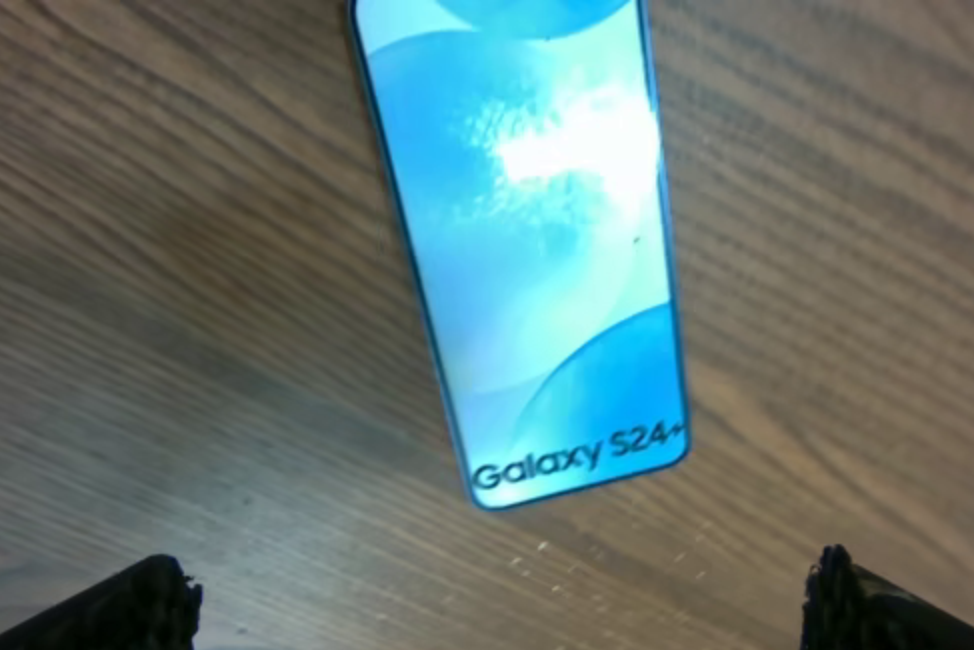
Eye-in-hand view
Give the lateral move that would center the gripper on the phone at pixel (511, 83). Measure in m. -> My estimate is 0.002 m right.
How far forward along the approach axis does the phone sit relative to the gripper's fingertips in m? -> The phone: 0.115 m.
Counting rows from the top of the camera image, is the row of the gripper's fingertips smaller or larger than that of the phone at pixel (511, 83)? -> The row number is larger for the gripper's fingertips.
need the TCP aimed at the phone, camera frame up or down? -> Nudge it up.
